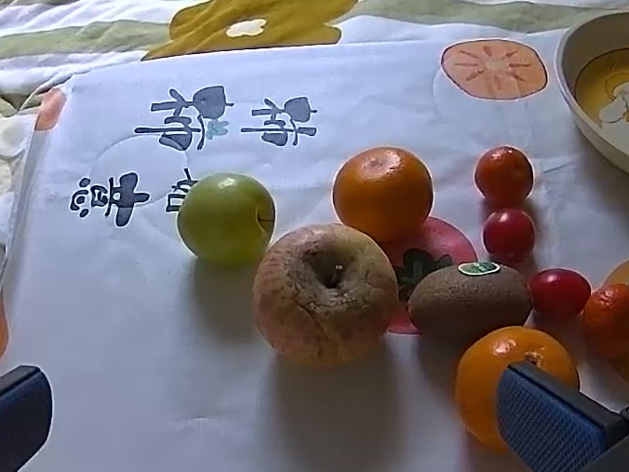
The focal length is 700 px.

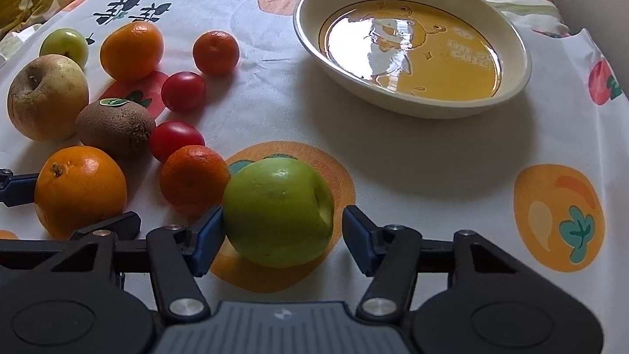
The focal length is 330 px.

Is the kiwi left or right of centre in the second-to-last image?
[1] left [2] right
[2]
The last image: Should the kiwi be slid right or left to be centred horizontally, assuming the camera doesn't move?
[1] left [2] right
[2]
